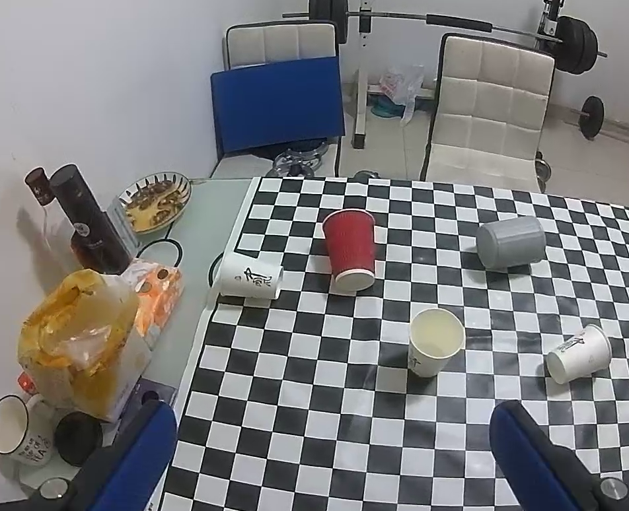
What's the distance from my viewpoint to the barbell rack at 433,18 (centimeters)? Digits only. 189.5
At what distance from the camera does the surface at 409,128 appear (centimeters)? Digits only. 244.6
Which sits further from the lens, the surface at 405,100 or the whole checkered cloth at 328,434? surface at 405,100
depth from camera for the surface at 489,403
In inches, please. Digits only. 22.4
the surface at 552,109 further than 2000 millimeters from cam Yes
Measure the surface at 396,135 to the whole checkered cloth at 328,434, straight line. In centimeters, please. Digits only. 215.0
